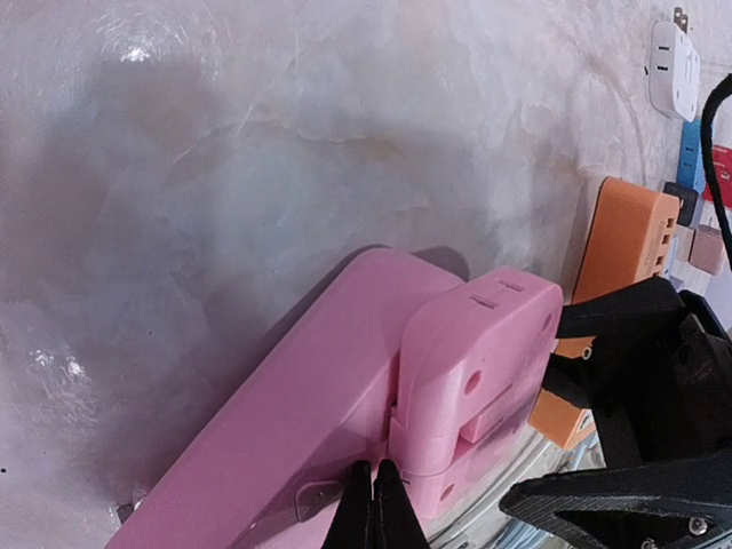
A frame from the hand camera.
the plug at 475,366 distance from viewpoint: 8.1 centimetres
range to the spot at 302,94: 9.0 centimetres
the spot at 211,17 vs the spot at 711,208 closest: the spot at 211,17
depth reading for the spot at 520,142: 13.5 centimetres
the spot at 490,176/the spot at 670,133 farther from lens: the spot at 670,133
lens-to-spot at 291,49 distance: 8.4 centimetres
